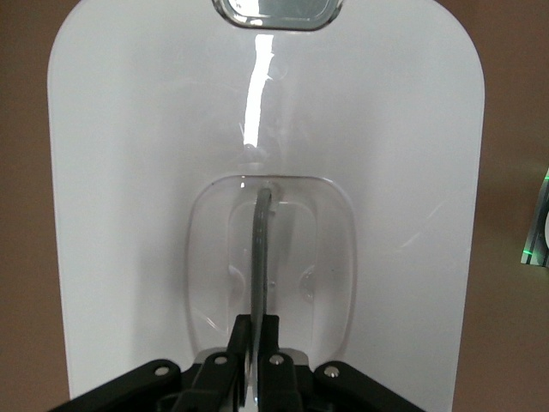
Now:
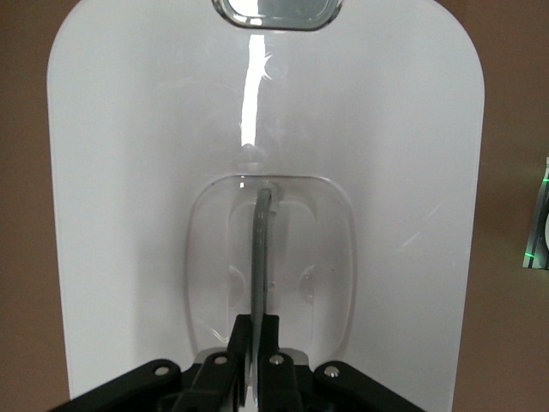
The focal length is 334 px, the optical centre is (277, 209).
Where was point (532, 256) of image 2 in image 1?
[530, 253]
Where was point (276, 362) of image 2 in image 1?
on the gripper
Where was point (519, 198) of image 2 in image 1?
[520, 194]
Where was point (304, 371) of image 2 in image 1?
on the gripper
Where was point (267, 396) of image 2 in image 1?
on the gripper
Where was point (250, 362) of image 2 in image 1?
on the gripper
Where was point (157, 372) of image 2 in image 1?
on the gripper
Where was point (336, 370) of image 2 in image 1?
on the gripper
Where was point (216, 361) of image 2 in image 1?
on the gripper
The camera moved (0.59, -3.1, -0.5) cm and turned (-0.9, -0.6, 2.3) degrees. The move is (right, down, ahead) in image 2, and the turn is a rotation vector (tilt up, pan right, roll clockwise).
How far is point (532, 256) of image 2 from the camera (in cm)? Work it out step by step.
Match in image 1: (530, 253)
Lens distortion: small
Corrected for the turn = (530, 253) rotated by (0.9, 0.6, -2.3) degrees = (537, 238)
Parallax in y = 238 - 256 = -18 px
Pixels from centre = 238 - 209 = 29 px
Depth = (focal length · move down - pixels from centre · move ahead) / parallax = (334 · (-3.1) - 29 · (-0.5)) / (-18) = (-1035.4 - (-14.5)) / (-18) = -1020.9 / (-18) = 56.7 cm
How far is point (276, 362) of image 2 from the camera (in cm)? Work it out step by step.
Match in image 1: it moves with the camera, so can't triangulate
Depth ≈ 11.6 cm
